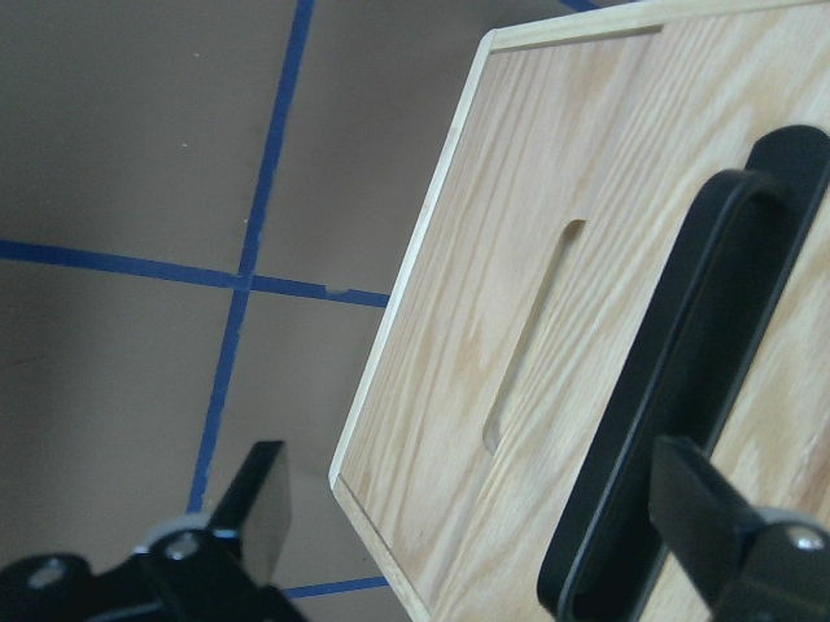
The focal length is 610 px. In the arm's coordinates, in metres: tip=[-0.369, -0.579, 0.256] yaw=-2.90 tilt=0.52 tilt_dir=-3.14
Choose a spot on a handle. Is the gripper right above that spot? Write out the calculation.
Handle: at (687, 389)
Spot straight below the gripper: (251, 258)
Error right in the image ≈ 0.088 m
Error up in the image ≈ -0.004 m
Image right, in the arm's axes = (cos(yaw), sin(yaw)) = (cos(-2.90), sin(-2.90)) = (-0.971, -0.239)
Image up, in the arm's axes = (-sin(yaw), cos(yaw)) = (0.239, -0.971)
Move = error right × image right + error up × image up = 0.088 × (-0.971, -0.239) + (-0.004) × (0.239, -0.971) = (-0.086, -0.017) m
New position = tip + move = (-0.369, -0.579) + (-0.086, -0.017) = (-0.455, -0.596) m
Length of the move = √((-0.086)² + (-0.017)²) = 0.088 m
Lined up (within 0.02 m)? 0.088 ≥ 0.02, so no
